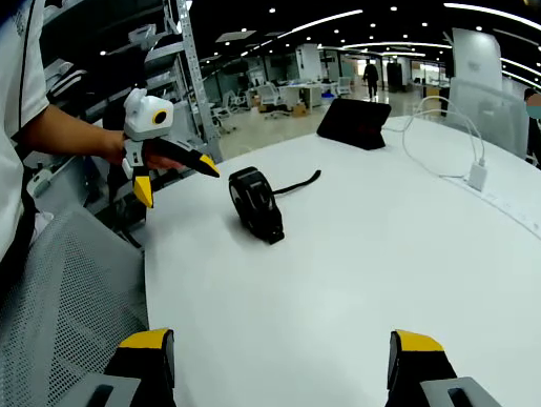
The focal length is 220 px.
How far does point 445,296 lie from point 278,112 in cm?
495.8

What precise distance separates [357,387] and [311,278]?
0.427 ft

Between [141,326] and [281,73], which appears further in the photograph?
[281,73]

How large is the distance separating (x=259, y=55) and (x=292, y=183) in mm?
6101

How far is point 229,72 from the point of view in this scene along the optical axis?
5.109 m

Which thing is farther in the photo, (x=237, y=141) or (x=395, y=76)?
(x=395, y=76)

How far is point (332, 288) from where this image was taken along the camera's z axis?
216 mm

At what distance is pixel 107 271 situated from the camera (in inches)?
9.34

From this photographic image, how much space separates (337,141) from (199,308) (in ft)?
1.833

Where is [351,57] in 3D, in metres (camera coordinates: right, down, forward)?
(2.100, -4.032, 4.798)

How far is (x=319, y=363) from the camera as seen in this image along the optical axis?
15.1 centimetres

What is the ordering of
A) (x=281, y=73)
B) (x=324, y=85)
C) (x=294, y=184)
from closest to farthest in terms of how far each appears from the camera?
(x=294, y=184) < (x=324, y=85) < (x=281, y=73)

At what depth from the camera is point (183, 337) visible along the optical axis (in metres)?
0.192

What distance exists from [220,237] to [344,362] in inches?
9.62

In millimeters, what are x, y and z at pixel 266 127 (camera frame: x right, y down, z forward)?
(-84, -1345, 3790)

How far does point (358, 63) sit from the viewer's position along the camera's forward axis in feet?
15.848

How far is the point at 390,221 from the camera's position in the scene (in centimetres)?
28.4

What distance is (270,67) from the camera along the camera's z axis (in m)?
5.217

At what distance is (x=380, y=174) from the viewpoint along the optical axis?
404 mm

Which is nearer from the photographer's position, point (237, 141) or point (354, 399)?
point (354, 399)

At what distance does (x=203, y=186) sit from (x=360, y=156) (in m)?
0.379

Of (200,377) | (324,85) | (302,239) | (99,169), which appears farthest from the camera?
(324,85)

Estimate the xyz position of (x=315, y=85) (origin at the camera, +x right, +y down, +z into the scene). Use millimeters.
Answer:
(911, -2505, 4159)
